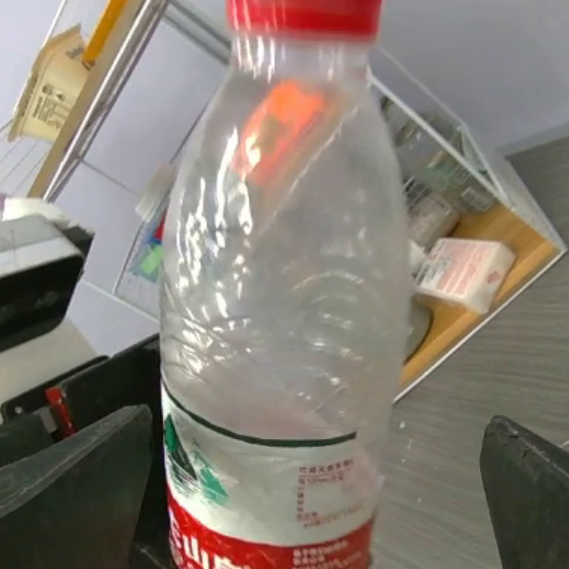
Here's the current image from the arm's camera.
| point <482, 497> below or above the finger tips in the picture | Below. |
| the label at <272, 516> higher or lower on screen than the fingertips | Lower. |
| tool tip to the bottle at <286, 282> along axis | 0.8 cm. |
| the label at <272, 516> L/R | Left. |
